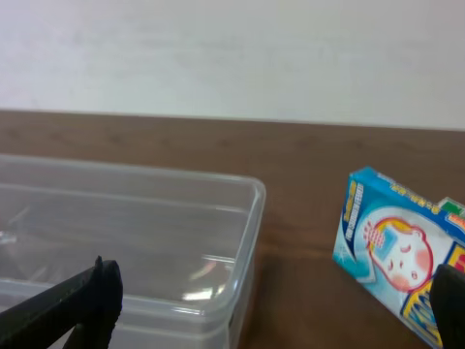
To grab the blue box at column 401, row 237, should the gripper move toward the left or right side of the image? Right
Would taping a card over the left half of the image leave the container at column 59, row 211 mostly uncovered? No
